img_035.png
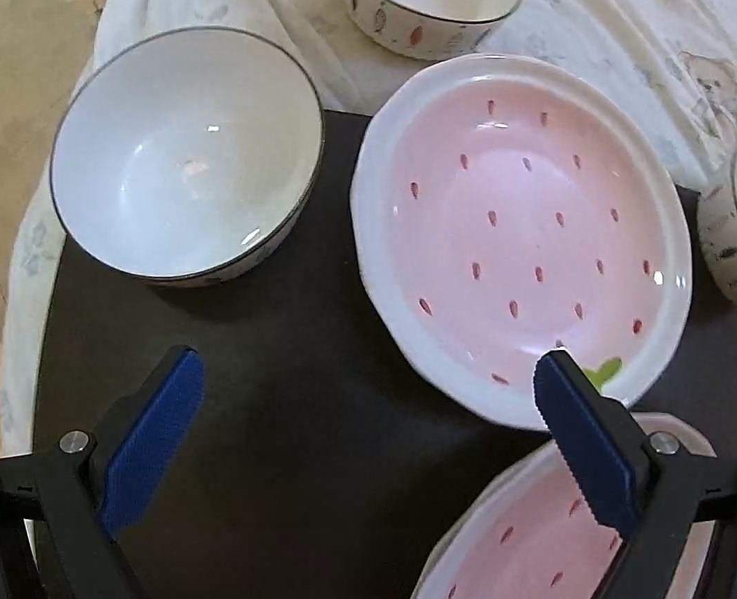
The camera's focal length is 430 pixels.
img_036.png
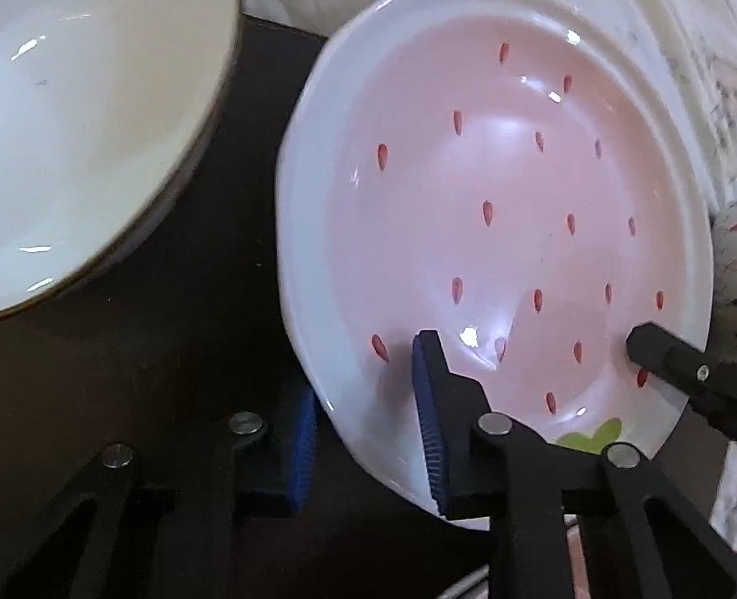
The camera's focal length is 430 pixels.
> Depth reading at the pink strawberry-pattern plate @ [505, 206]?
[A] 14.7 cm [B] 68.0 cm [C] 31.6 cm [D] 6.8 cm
A
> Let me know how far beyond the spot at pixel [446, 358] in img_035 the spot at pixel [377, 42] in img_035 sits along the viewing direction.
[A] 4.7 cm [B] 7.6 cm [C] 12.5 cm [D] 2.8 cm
A
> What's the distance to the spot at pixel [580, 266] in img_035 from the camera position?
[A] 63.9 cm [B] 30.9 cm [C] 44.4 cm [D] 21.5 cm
D
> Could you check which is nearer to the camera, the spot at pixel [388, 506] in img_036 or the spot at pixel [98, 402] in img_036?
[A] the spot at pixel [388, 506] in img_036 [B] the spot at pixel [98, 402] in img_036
B
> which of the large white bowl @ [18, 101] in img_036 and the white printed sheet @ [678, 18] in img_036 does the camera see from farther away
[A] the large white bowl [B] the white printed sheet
B
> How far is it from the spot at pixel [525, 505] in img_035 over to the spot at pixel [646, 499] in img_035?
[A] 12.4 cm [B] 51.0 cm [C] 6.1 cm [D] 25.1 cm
A
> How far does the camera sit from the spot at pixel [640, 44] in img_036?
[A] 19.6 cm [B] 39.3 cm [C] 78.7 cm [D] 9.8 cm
A
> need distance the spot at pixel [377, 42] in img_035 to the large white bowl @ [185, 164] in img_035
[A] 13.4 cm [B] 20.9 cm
A
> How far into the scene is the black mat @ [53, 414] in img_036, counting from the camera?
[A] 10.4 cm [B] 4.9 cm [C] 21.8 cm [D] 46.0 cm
A
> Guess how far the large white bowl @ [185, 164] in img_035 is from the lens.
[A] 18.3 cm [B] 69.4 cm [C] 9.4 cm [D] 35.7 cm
A
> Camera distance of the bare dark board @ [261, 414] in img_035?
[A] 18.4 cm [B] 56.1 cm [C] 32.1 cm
A
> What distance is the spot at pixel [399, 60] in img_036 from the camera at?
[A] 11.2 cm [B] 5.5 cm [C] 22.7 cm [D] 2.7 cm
A
